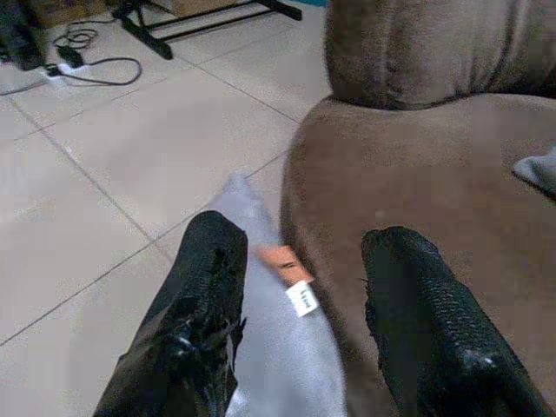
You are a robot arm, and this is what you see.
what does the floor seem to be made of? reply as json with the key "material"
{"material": "tile"}
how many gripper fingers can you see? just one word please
two
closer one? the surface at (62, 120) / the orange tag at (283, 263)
The orange tag at (283, 263), I think.
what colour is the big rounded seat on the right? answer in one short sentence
the seat is brown.
